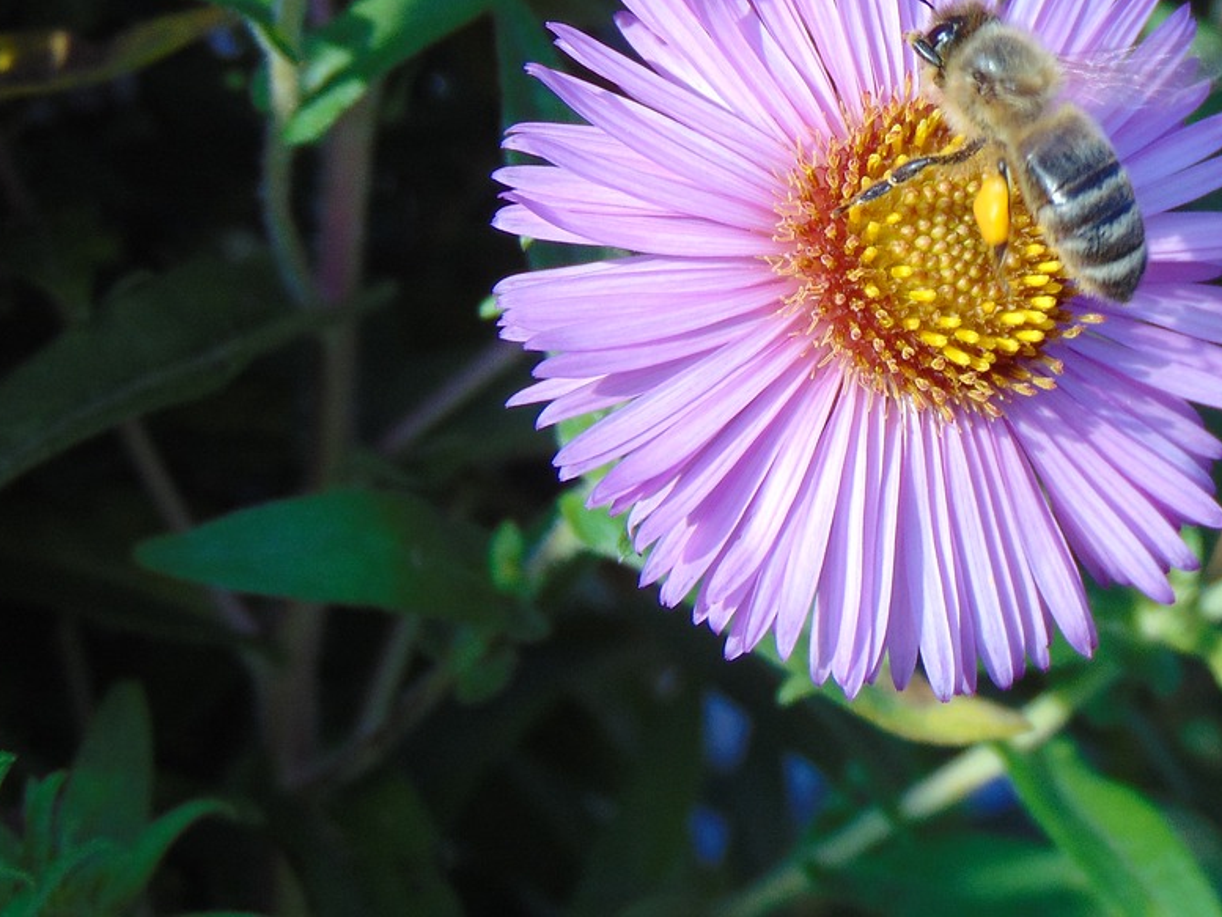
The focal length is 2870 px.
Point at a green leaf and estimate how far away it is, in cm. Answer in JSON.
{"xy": [342, 557], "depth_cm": 11.9}
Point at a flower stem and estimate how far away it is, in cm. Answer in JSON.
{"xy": [287, 109], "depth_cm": 12.0}
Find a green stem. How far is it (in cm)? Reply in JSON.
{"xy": [331, 368], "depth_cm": 13.3}
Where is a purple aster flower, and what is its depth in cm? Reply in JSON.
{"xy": [879, 313], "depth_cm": 12.3}
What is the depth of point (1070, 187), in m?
0.121
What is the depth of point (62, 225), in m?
0.127
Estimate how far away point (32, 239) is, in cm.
12.7
